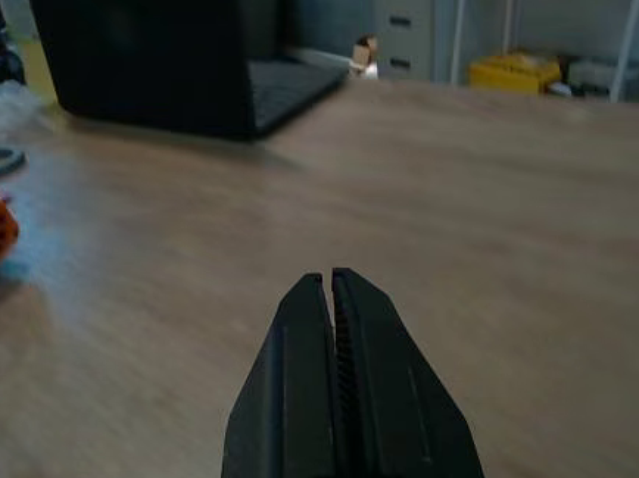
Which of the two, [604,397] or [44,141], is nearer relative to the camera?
[604,397]

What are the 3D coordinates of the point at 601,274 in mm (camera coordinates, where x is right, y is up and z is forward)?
(156, -19, 348)

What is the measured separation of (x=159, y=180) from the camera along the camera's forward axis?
494 millimetres

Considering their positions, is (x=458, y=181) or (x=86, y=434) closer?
(x=86, y=434)

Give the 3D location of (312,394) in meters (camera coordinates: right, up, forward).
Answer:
(-0.001, -0.019, 0.074)

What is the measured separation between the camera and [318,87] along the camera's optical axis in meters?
0.620

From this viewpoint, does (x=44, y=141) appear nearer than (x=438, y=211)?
No

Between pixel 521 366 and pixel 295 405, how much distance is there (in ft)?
0.802

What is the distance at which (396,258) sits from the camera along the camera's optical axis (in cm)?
37.6

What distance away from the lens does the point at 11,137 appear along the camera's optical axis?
0.606 metres

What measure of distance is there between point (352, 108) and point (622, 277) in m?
0.326

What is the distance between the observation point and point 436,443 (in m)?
0.072

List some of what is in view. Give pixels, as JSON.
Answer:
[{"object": "black laptop", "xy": [147, 16]}]

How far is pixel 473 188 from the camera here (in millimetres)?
441

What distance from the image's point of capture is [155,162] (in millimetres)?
525

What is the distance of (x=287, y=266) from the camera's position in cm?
37.5

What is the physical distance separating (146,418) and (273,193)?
0.220 m

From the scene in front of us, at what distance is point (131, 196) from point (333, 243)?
0.182 metres
